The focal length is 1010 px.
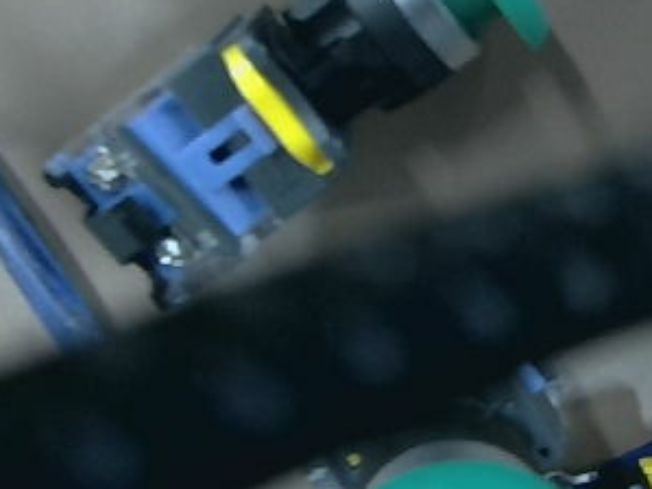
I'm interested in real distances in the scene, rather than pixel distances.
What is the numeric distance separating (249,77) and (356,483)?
0.068 m

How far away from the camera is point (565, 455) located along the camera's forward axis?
0.708 feet

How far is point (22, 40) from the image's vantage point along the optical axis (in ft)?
0.621

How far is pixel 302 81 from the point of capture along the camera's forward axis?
0.508 ft

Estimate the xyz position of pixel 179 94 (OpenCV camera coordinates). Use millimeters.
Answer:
(-22, -23, 155)

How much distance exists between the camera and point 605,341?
20.6 centimetres

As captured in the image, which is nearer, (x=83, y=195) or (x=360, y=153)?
(x=83, y=195)

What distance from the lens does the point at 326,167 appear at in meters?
0.155

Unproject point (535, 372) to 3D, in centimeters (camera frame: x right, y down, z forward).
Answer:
(4.2, 2.5, 20.2)

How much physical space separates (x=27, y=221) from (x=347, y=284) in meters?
0.063

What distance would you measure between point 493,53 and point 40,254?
96 millimetres

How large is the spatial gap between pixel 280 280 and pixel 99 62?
0.054m

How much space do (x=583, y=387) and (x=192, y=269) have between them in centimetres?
9.0

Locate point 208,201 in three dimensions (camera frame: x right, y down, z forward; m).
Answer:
(-0.018, -0.007, 0.160)

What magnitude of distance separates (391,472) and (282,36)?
0.067 metres

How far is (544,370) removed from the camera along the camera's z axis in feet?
0.675

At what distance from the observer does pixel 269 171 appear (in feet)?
0.517

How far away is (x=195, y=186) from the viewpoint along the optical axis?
15.9 cm

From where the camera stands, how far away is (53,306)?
207 mm

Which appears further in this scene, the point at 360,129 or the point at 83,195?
the point at 360,129
